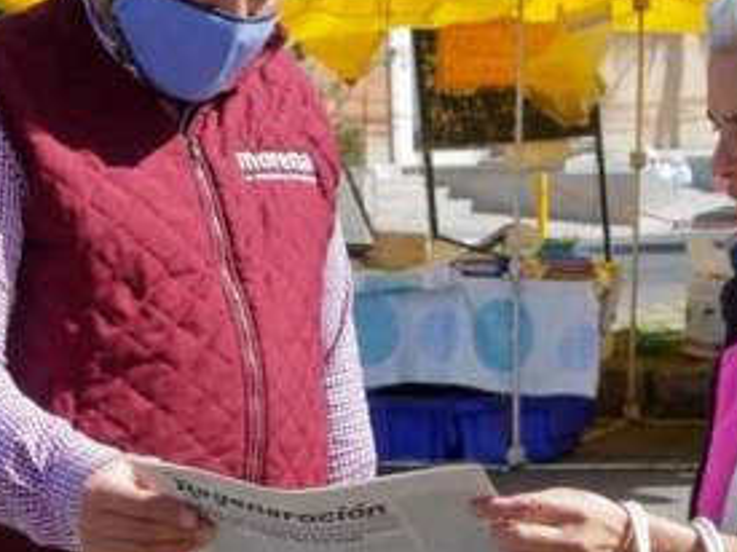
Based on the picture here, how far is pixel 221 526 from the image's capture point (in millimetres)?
2235

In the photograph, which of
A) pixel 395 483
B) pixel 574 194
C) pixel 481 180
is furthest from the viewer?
pixel 574 194

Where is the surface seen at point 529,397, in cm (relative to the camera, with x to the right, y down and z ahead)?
(75, 57, 1050)

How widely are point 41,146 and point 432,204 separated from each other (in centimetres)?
1093

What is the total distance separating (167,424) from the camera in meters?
2.41

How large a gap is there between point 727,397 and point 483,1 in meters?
9.32

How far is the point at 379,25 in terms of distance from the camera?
12.0m

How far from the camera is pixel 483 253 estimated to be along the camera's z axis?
10.9m

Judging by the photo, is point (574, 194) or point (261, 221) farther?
point (574, 194)

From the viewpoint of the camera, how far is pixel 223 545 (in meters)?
2.28

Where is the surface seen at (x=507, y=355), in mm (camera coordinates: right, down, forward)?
(642, 364, 10405)

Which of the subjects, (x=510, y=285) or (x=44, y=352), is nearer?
(x=44, y=352)

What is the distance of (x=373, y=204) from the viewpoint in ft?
119

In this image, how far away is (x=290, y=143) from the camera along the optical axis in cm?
264

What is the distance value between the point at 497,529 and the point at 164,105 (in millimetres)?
694

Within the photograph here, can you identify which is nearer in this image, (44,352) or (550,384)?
(44,352)

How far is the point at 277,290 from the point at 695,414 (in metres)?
9.39

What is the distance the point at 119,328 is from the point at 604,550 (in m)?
0.61

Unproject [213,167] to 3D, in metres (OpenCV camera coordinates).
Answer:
(-0.17, -0.12, 2.53)

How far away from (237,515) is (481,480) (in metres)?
0.27

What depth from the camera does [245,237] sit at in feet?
8.27

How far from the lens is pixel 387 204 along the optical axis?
37.1 metres

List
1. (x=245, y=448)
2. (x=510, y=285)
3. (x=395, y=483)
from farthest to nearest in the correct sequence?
(x=510, y=285) > (x=245, y=448) > (x=395, y=483)
